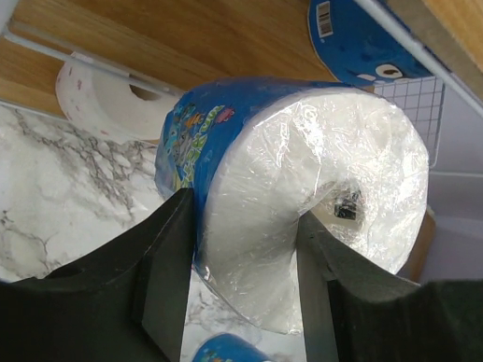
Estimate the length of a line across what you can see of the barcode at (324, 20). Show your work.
Physical size ≈ 2.5 cm
Opposite edges: (322, 2), (326, 36)
Size in pixels = √((326 − 322)² + (36 − 2)²) = 34 px
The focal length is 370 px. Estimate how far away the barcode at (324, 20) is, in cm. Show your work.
Distance = focal length × physical size / size in pixels = 370 × 2.5 / 34 = 27.2 cm
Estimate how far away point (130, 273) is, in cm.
7.4
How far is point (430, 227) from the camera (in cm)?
100.4
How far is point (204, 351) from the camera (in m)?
0.536
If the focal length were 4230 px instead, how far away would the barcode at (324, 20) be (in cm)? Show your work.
Distance = focal length × physical size / size in pixels = 4230 × 2.5 / 34 = 311.0 cm
